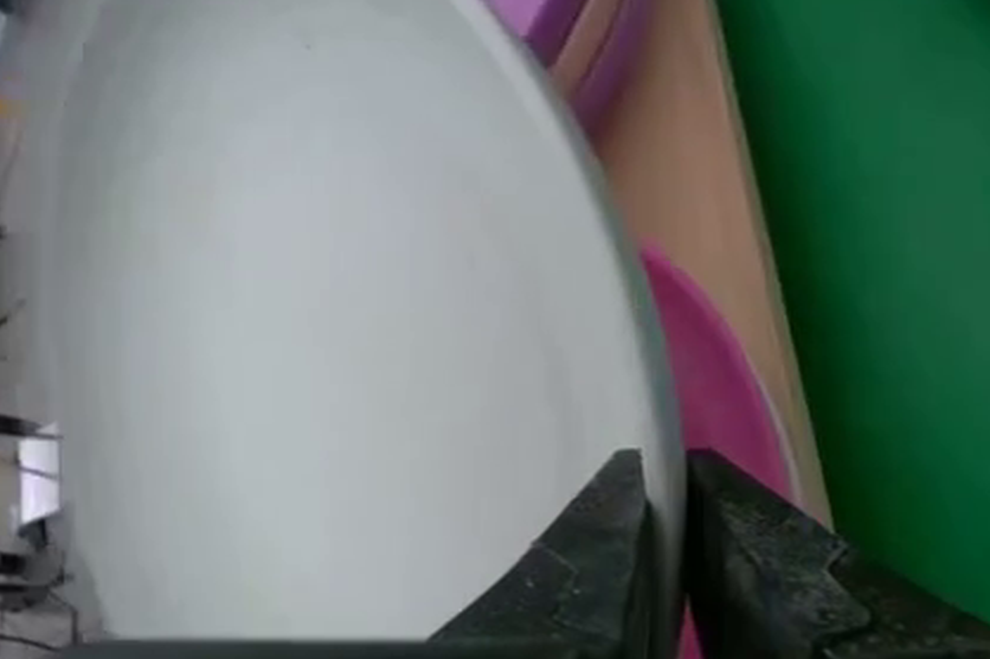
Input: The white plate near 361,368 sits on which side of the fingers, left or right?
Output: Left.
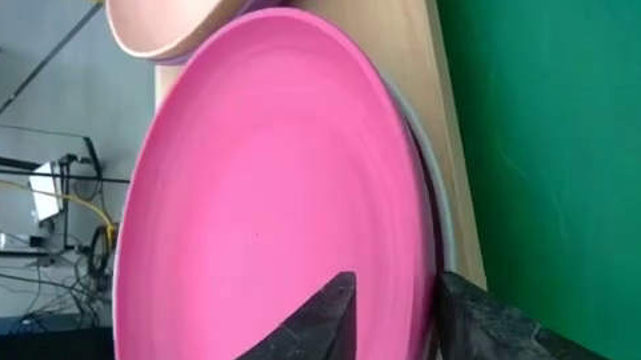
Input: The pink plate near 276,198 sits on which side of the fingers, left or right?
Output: Left.
